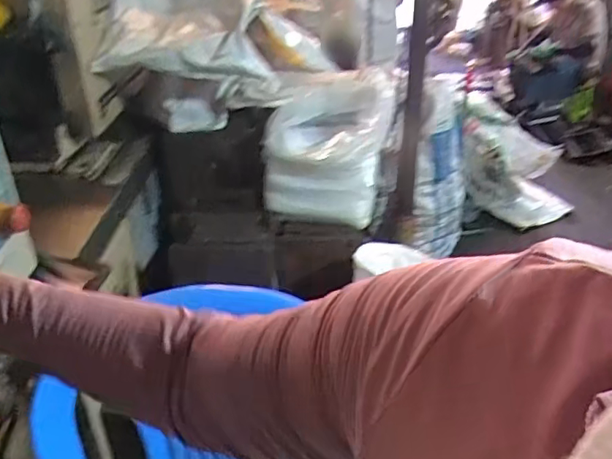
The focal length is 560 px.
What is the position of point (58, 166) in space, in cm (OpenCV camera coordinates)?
(-59.8, -15.3, 136.6)

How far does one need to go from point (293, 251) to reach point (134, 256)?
0.409 m

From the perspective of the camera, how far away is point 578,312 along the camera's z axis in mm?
190

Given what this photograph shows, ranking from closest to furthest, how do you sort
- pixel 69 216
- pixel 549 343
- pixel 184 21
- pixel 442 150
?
pixel 549 343 → pixel 69 216 → pixel 184 21 → pixel 442 150

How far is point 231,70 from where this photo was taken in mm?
1443

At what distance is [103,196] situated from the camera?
1328 millimetres

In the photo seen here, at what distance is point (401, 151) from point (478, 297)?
6.498 feet

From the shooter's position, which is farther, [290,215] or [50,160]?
[290,215]

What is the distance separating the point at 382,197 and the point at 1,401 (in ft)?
5.215

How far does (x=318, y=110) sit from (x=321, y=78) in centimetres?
18.2

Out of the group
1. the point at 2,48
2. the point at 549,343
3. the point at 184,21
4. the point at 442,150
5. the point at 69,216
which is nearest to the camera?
the point at 549,343

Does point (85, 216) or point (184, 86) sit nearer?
point (85, 216)

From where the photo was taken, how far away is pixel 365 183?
154.1 centimetres

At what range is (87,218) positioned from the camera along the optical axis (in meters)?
1.321

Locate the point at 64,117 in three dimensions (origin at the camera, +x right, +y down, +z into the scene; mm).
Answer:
(-555, -259, 1301)

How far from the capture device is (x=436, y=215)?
2247mm

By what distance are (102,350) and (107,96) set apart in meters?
1.124

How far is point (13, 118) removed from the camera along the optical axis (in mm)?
1277

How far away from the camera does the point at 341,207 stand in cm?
154.7

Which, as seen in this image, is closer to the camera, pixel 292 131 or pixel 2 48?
pixel 2 48

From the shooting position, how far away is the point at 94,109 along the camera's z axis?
137.1 cm

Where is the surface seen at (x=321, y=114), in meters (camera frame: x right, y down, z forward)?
(0.045, -0.331, 1.599)

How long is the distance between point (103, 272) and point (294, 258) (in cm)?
55.6
